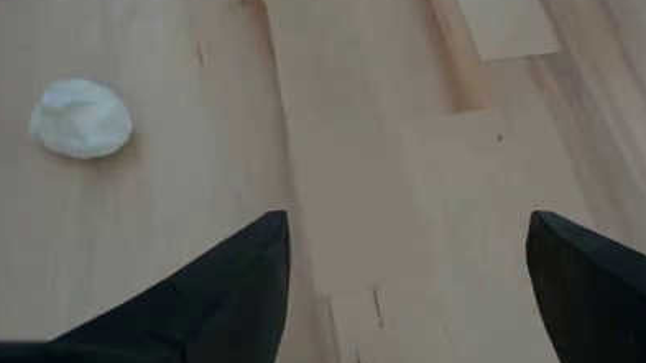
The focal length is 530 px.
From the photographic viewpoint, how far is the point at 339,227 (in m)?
0.20

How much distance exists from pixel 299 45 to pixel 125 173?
0.09 metres

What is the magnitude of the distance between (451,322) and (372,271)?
32 millimetres

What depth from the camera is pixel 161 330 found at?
0.06m

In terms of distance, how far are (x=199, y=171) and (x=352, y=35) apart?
0.305ft

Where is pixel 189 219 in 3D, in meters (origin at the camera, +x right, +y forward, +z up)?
(-0.048, 0.201, -0.014)

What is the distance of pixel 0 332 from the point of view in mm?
183

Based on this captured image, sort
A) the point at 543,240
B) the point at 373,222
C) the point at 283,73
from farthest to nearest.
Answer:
the point at 283,73 > the point at 373,222 > the point at 543,240

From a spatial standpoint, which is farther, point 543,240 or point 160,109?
point 160,109

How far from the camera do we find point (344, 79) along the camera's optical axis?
230 mm

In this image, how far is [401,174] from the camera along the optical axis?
21.1 centimetres

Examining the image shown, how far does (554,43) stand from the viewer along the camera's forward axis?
243 millimetres

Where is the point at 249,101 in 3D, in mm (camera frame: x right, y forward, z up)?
(-30, 224, 34)

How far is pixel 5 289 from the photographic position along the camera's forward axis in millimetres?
189

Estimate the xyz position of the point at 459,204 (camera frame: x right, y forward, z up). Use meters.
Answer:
(0.053, 0.206, -0.009)

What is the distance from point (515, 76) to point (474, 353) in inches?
4.84

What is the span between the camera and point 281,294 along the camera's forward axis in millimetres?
99

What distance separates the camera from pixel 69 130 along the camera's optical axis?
214mm

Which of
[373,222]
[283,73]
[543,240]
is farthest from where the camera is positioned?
[283,73]

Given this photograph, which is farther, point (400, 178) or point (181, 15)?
point (181, 15)

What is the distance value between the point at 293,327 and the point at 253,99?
0.309 feet

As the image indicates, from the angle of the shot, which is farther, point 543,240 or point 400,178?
point 400,178

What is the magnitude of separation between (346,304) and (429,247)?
0.04 meters
